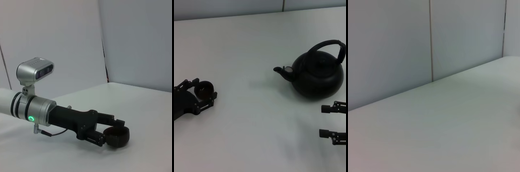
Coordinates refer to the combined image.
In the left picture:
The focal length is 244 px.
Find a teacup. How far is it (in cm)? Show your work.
Pixel: (117, 136)
Endpoints: (105, 139), (129, 134)
Size in pixels = √((129 - 105)² + (139 - 134)²) = 25 px
Real size ≈ 4.6 cm
Depth = focal length × real size / size in pixels = 244 × 4.6 / 25 = 44.9 cm
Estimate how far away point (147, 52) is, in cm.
79.6
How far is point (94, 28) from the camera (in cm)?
95.8
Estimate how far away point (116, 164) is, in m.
0.419
